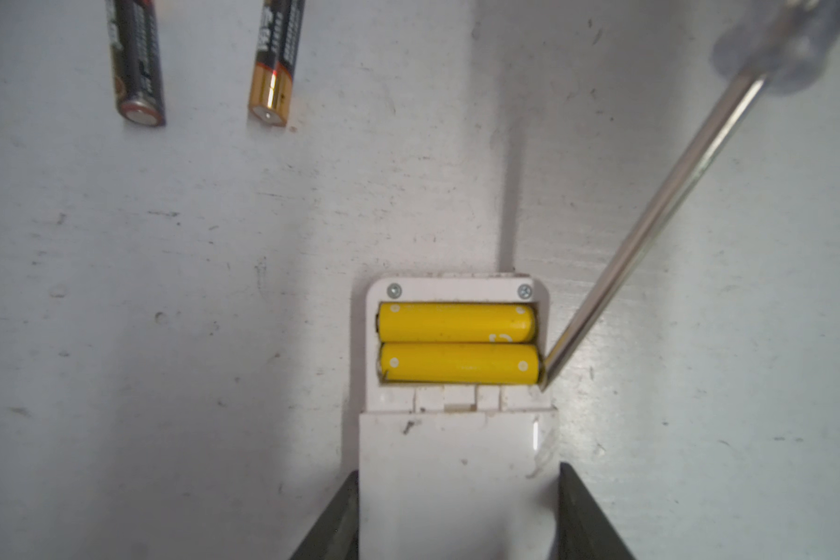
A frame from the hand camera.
Lining up the fingers on the remote control at pixel (456, 451) means moving them 2 mm to the right and 23 mm up.
